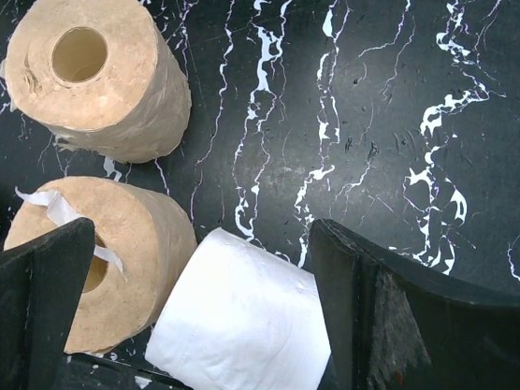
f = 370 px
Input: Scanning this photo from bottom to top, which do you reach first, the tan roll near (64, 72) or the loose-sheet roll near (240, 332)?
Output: the loose-sheet roll
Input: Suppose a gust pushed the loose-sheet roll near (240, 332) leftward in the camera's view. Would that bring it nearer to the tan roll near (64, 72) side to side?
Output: yes
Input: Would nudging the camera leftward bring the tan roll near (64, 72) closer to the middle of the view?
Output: yes
